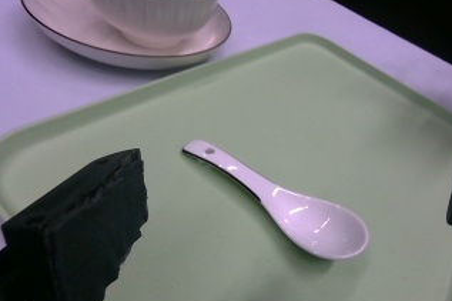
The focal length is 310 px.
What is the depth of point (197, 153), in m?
0.217
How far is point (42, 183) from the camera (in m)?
0.175
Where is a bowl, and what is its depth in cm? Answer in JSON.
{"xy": [157, 10], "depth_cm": 24.0}
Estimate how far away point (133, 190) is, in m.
0.079
